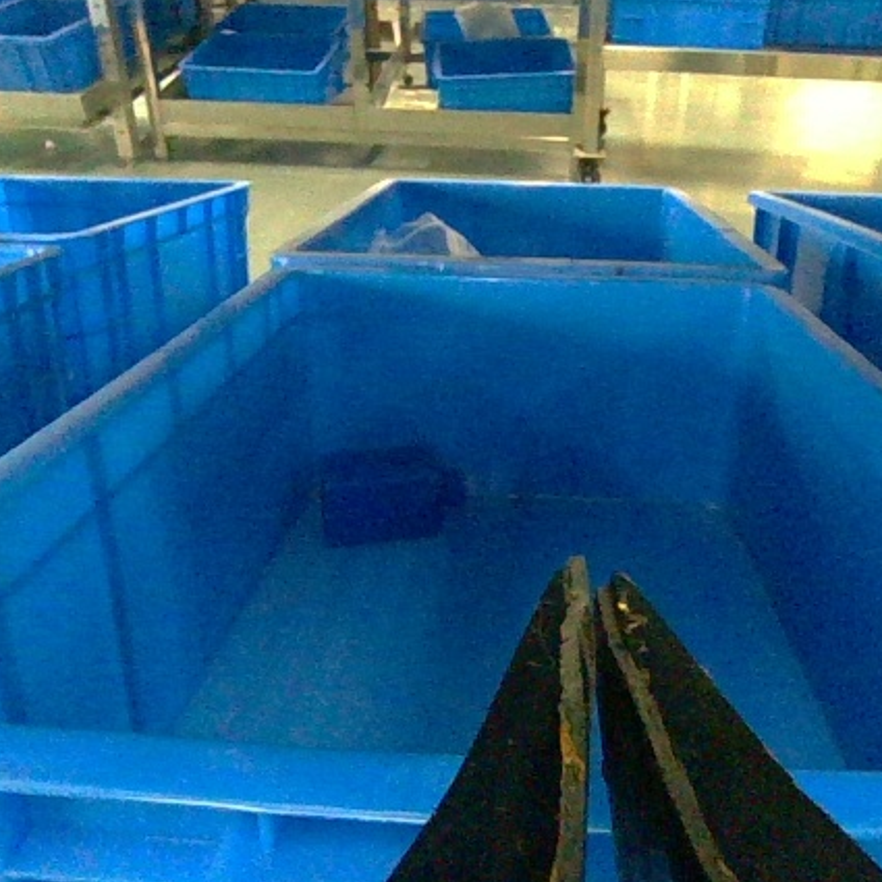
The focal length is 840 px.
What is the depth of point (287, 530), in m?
0.520
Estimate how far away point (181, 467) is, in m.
0.362
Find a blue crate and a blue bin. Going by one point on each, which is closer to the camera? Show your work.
Blue crate: at (154, 252), depth ≈ 74.5 cm
Blue bin: at (625, 212), depth ≈ 96.1 cm
Depths: 74.5 < 96.1
Closer: blue crate
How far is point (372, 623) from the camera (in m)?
0.449
